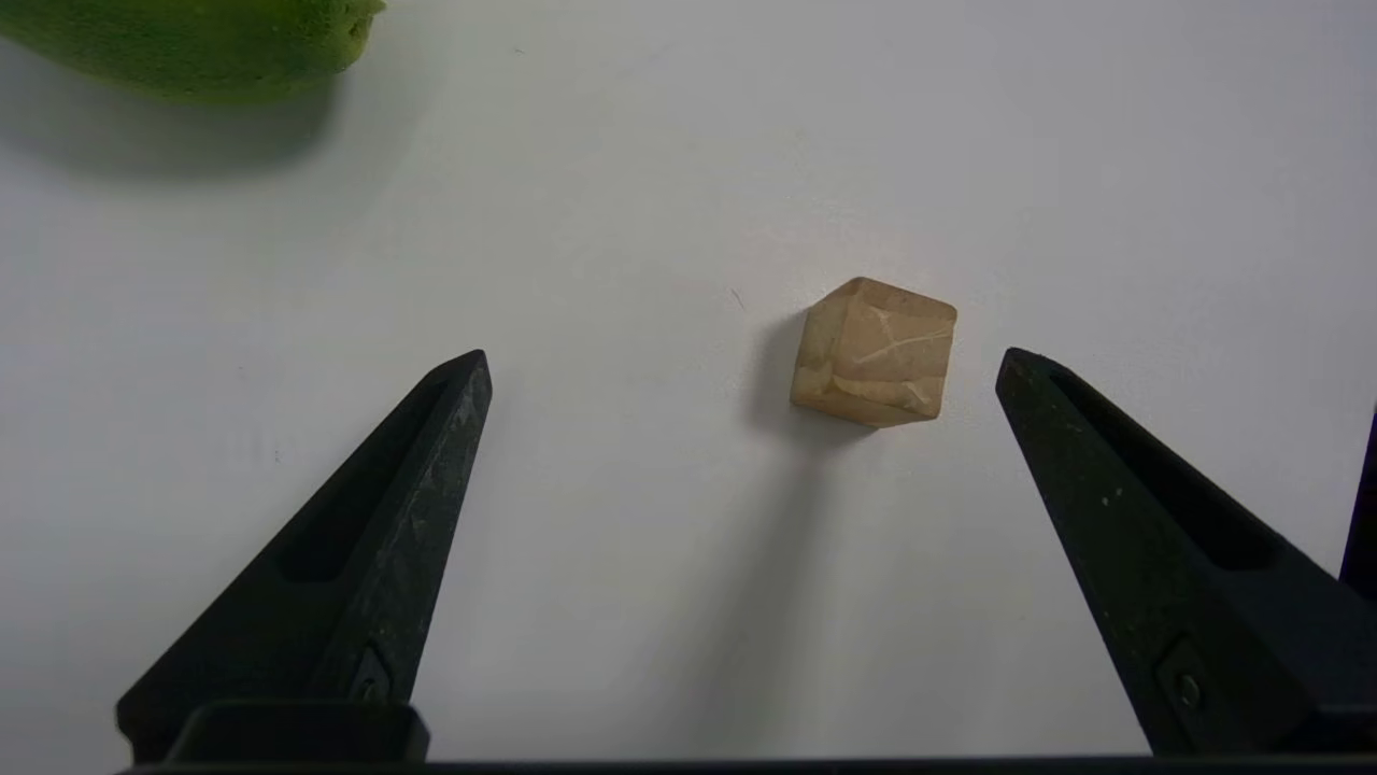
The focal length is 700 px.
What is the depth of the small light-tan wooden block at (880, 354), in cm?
15.8
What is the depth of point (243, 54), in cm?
12.2
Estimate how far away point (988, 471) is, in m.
0.173
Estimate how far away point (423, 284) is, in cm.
15.5
